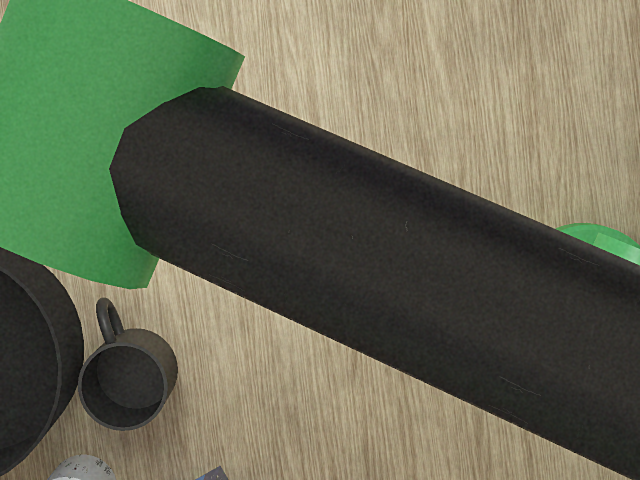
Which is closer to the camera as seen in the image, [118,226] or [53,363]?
[118,226]

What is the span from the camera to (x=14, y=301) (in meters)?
1.14

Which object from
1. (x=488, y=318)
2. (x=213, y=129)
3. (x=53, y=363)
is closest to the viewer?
(x=488, y=318)

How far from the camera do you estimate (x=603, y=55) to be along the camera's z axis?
1126 millimetres

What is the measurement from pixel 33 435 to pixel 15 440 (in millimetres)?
17

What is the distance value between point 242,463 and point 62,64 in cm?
73.5

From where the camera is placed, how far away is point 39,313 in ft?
3.74

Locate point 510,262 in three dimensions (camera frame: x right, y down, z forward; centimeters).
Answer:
(6.7, 0.8, 45.0)

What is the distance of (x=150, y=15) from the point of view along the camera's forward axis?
18.51 inches

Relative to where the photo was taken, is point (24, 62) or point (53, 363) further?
point (53, 363)

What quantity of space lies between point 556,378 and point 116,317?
28.62 inches

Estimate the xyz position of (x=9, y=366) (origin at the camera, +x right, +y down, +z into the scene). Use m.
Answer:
(-0.278, 0.113, 1.143)

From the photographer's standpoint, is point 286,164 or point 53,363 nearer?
point 286,164

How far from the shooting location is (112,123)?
0.47 meters

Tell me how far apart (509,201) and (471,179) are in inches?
1.55

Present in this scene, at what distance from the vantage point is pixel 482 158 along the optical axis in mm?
1133

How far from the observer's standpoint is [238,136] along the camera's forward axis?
473mm

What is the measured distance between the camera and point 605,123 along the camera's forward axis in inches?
44.50

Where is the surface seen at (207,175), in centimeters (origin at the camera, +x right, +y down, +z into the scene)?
(-4.1, -2.4, 46.9)

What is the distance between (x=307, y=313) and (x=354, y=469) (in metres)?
0.70

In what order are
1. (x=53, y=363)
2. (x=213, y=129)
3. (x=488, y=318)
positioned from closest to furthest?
(x=488, y=318) < (x=213, y=129) < (x=53, y=363)

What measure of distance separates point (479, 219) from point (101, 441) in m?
0.76

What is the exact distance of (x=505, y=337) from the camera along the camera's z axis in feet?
1.46
